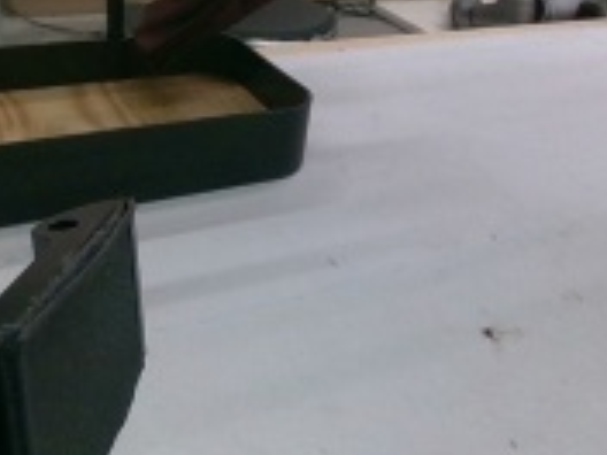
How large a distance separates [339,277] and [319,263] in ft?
0.04

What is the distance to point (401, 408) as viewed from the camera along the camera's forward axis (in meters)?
0.20

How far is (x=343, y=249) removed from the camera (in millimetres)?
267

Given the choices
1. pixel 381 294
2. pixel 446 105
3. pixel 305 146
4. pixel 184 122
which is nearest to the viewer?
pixel 381 294

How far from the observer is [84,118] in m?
0.32

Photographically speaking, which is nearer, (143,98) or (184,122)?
(184,122)

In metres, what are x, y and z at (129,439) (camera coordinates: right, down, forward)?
(-0.043, 0.052, 0.186)

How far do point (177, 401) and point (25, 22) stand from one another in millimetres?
2495

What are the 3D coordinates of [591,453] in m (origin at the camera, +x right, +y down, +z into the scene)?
(0.075, 0.059, 0.193)

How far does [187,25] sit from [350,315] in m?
0.17

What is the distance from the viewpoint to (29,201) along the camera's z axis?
0.854ft

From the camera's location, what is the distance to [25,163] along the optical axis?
0.25 metres

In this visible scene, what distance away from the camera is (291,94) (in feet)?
1.06

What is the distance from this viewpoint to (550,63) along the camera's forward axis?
0.46 m

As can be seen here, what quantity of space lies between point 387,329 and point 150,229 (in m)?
0.09

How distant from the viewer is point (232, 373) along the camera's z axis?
209 mm

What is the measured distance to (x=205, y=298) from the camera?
236 mm

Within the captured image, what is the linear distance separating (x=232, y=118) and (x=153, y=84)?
0.09 metres

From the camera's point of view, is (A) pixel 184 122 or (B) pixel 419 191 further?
(B) pixel 419 191

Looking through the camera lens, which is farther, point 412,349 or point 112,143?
point 112,143

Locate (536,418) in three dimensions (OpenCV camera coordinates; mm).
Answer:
(63, 52, 202)

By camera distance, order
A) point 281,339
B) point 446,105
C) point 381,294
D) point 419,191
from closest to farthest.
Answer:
point 281,339
point 381,294
point 419,191
point 446,105

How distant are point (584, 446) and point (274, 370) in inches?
3.35
